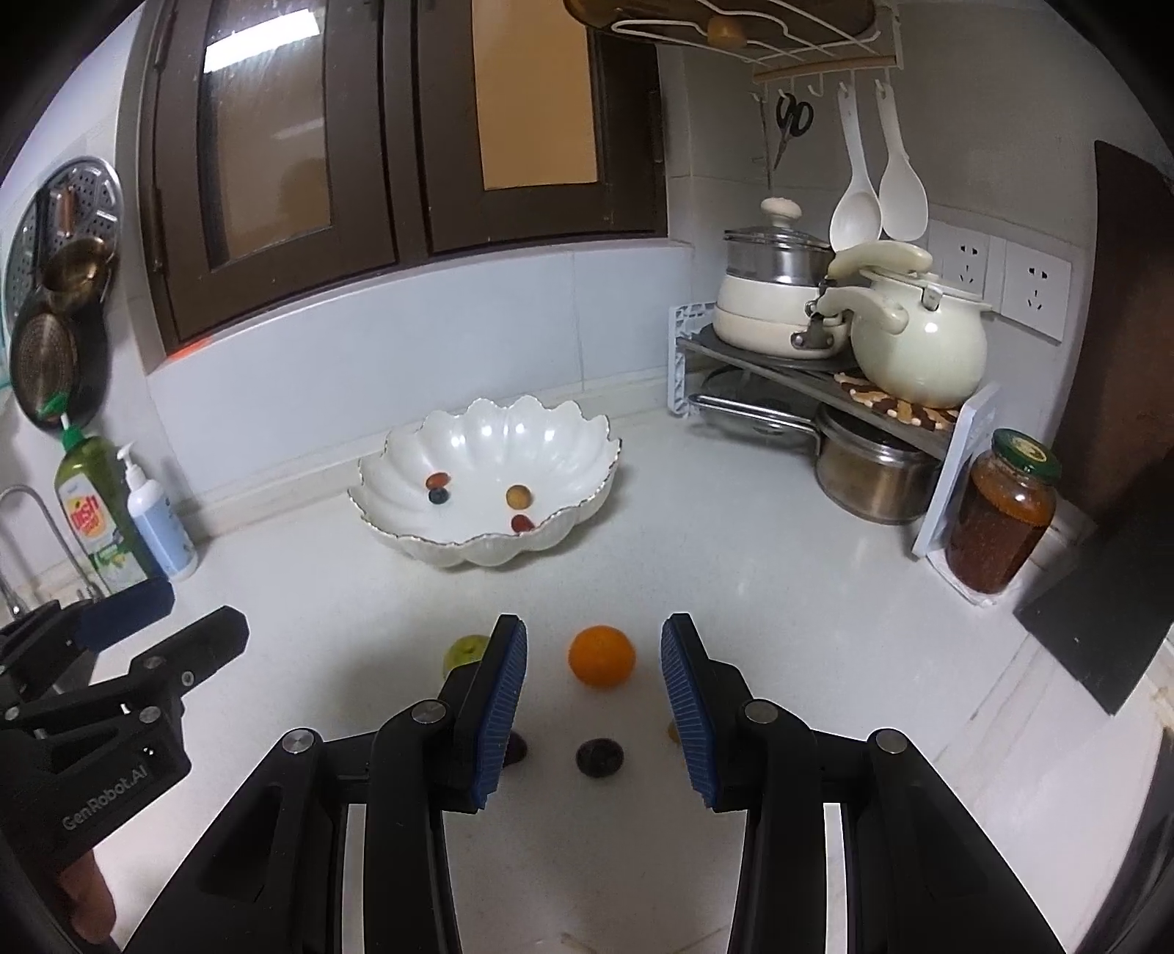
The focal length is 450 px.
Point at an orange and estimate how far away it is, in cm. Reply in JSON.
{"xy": [601, 654], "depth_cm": 28.9}
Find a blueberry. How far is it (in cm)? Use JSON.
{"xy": [601, 756], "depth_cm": 23.7}
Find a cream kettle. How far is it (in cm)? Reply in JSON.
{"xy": [919, 339], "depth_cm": 31.5}
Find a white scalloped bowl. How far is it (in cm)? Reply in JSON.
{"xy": [564, 455], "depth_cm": 52.3}
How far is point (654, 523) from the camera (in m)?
0.45
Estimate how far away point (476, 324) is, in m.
0.52
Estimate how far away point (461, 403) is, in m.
0.57
